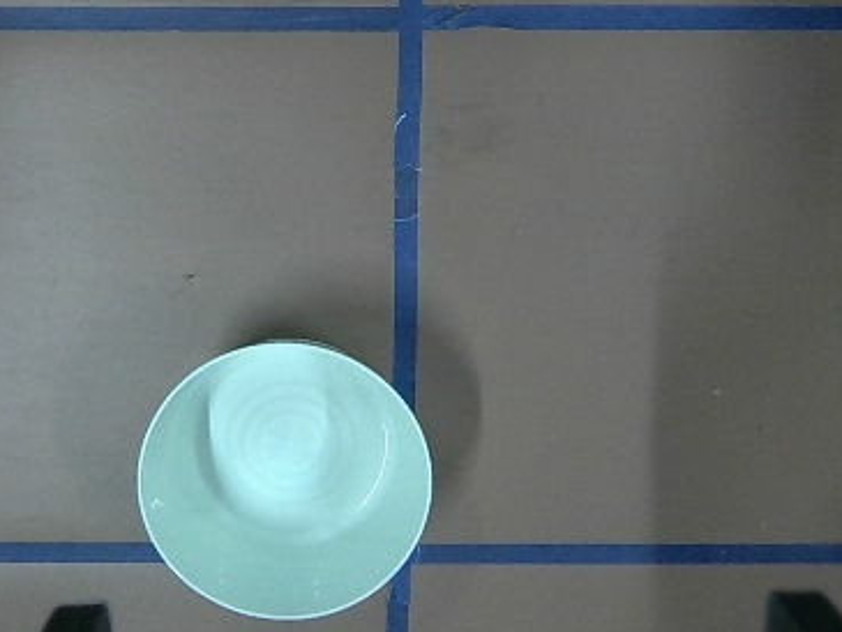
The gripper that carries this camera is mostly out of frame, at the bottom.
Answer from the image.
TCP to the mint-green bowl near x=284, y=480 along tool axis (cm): 31.3
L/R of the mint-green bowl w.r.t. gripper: left
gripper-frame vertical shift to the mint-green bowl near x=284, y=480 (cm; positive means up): -8.8
